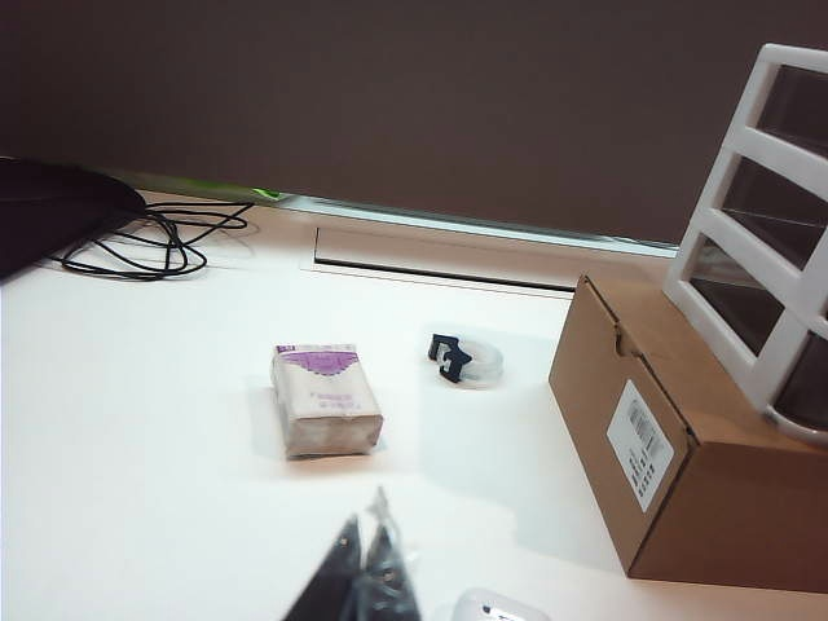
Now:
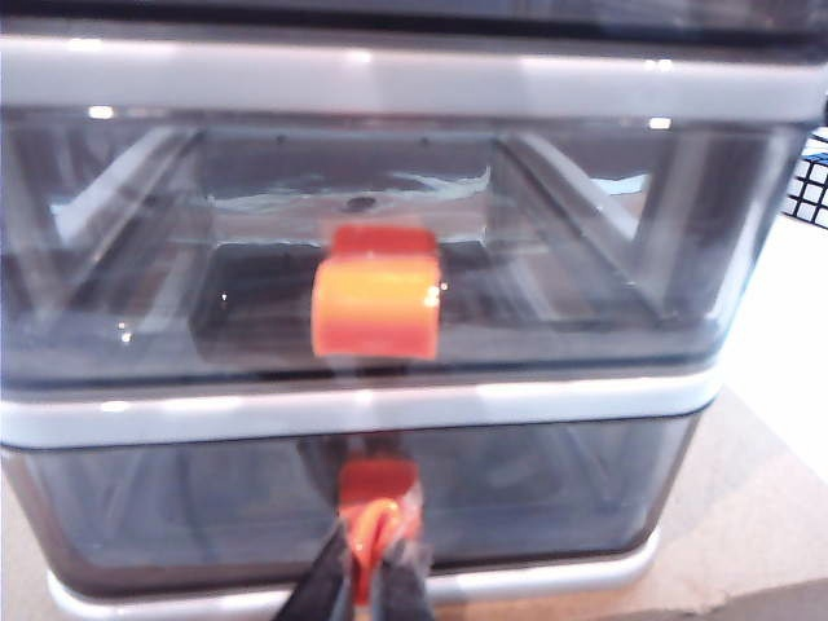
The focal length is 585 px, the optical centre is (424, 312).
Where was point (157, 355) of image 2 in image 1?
out of view
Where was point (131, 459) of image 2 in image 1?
out of view
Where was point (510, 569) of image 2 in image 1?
out of view
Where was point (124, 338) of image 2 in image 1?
out of view
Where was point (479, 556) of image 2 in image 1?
out of view
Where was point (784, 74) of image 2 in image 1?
out of view
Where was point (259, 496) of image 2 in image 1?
out of view
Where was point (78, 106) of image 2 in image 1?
out of view
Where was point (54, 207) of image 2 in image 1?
out of view
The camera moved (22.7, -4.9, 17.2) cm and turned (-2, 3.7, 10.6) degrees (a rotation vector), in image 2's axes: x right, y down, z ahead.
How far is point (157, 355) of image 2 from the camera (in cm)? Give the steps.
In image 1: out of view, so can't triangulate
Depth ≈ 9.0 cm
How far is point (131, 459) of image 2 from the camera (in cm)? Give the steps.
In image 1: out of view, so can't triangulate
Depth ≈ 10.2 cm
